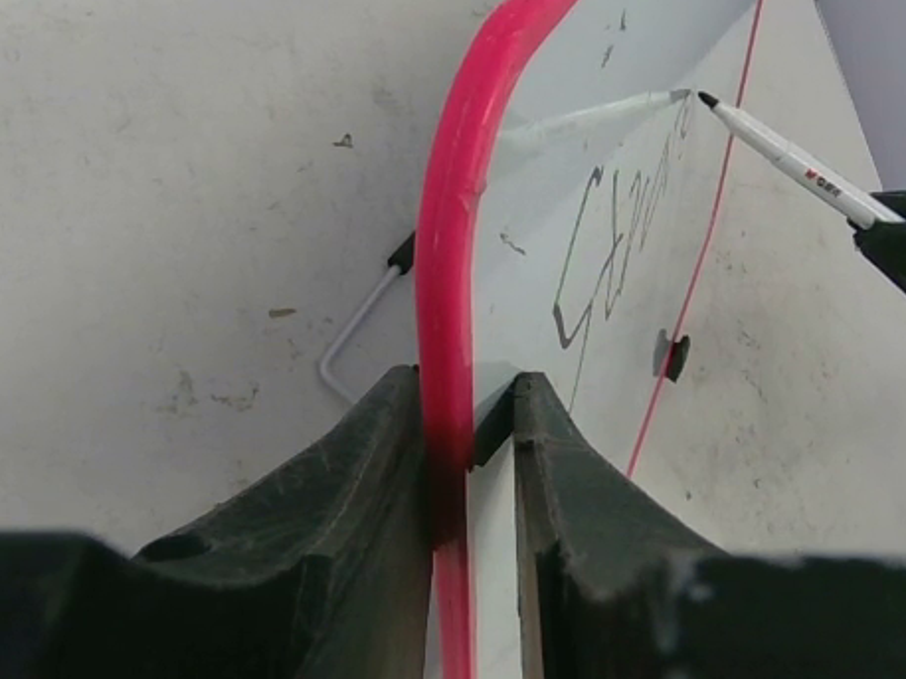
* **the marker at (861, 208) L-R distance from jaws:** right by 129mm
* **claw tip to the pale glossy whiteboard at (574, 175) distance:** 41mm
* **distance camera to the marker at (861, 208):** 294mm
